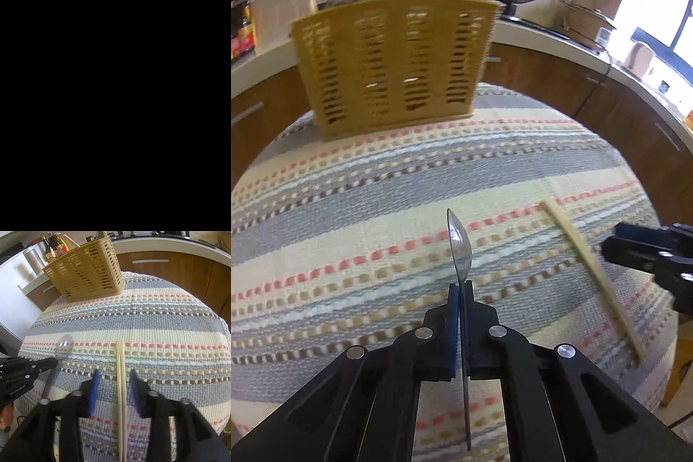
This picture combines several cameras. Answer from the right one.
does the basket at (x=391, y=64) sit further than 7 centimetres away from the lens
yes
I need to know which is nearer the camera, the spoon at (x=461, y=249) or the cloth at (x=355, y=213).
The spoon is closest.
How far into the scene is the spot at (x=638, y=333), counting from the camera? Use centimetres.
Looks like 14.6 centimetres.
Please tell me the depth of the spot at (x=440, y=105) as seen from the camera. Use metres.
I'd estimate 0.207 metres.
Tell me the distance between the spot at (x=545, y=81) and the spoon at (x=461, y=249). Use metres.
Estimated: 0.589 metres.
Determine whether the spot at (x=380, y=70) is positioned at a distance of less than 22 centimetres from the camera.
yes
